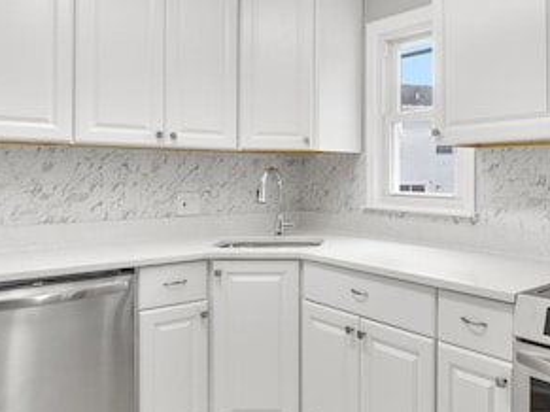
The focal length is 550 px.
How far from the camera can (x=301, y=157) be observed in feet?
11.6

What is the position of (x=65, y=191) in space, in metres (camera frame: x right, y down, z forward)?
(-0.95, -0.07, 2.87)

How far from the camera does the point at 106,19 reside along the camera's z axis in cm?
260

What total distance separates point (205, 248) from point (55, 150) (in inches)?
33.3

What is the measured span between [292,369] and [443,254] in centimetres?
84

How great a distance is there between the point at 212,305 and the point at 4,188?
1.06 m

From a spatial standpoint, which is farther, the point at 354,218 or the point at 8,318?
the point at 354,218

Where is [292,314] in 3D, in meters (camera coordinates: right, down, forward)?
(0.09, 0.48, 2.49)

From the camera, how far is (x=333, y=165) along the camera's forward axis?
10.8 feet

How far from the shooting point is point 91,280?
7.58 ft

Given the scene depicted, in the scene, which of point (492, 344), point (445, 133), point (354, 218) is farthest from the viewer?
point (354, 218)

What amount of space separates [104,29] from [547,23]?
1866mm

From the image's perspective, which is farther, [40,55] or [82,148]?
[82,148]

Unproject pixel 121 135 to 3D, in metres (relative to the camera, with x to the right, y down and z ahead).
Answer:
(-0.65, -0.32, 2.65)

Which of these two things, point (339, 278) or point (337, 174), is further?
point (337, 174)

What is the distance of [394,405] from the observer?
2.01 m

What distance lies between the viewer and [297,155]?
352 centimetres

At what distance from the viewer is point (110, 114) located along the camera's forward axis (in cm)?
263

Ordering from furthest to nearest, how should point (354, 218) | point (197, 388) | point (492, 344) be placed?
point (354, 218)
point (197, 388)
point (492, 344)

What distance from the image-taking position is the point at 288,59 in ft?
9.59

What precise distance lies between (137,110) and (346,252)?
1.16 metres

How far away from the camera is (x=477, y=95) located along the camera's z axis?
1.97 m

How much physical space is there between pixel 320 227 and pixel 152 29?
143 cm
